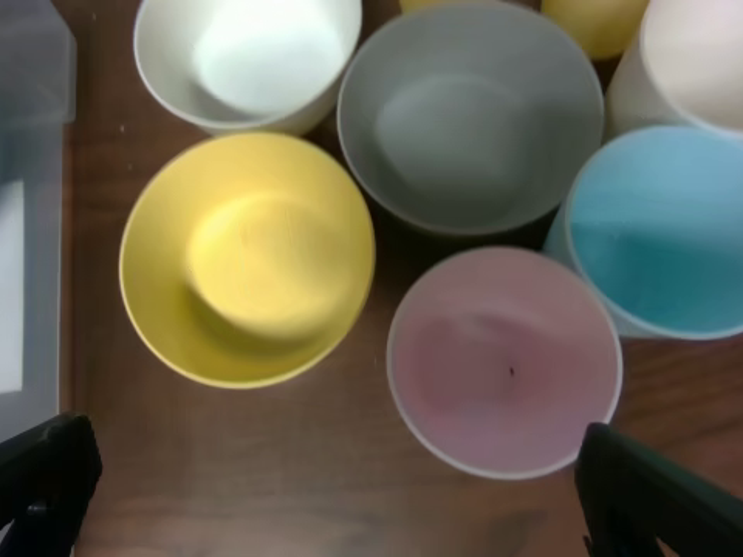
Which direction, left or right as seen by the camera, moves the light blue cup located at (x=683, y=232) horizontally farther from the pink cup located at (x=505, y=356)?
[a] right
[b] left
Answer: a
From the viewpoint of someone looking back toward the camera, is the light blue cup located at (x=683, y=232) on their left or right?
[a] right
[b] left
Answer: b
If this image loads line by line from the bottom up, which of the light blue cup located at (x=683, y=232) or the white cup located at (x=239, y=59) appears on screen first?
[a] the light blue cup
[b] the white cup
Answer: a
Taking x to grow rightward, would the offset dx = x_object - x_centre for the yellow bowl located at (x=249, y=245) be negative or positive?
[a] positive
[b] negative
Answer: b
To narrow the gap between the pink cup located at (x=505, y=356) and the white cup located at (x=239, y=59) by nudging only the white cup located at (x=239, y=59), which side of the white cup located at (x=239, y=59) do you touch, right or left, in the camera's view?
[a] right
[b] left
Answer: b
